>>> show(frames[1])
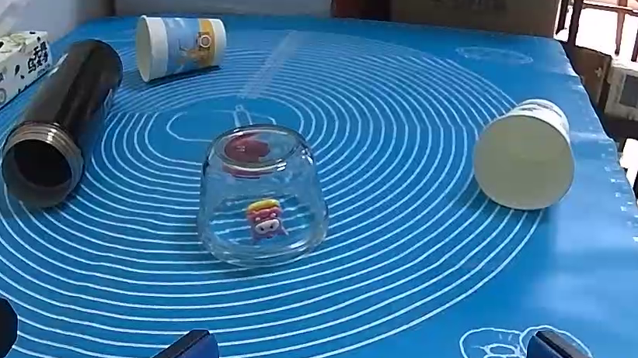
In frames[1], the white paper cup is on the right.
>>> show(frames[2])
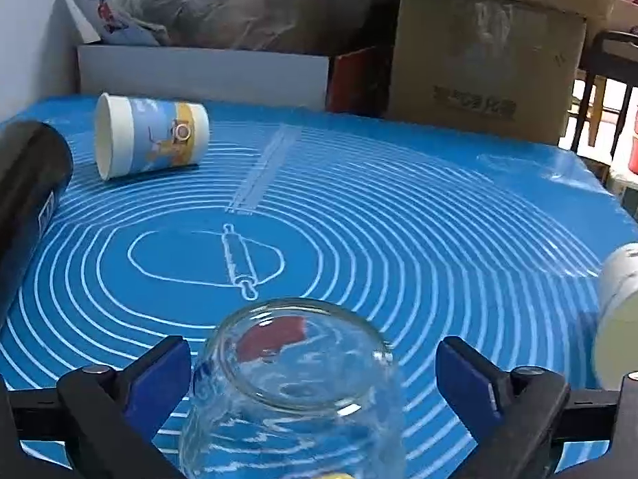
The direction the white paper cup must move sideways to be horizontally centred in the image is right.
